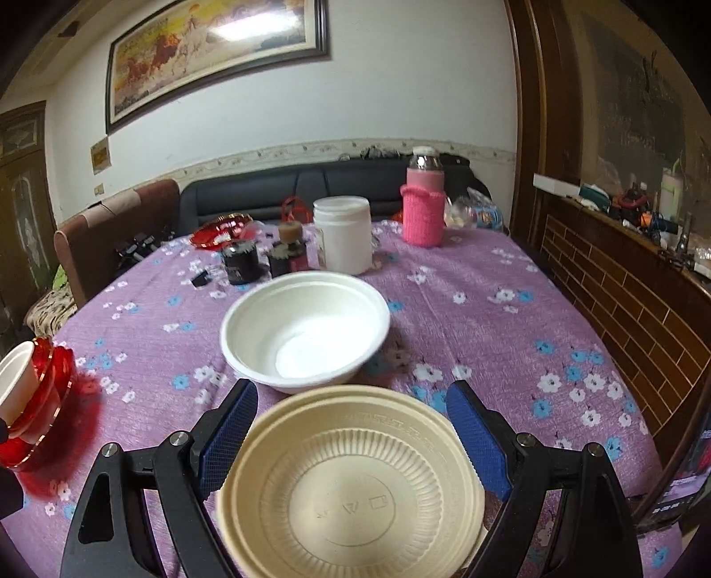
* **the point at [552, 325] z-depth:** 271 mm
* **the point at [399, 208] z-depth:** 1354 mm
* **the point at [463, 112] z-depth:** 1254 mm
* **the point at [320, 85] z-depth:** 1219 mm
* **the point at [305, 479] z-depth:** 162 mm
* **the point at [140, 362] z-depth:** 260 mm
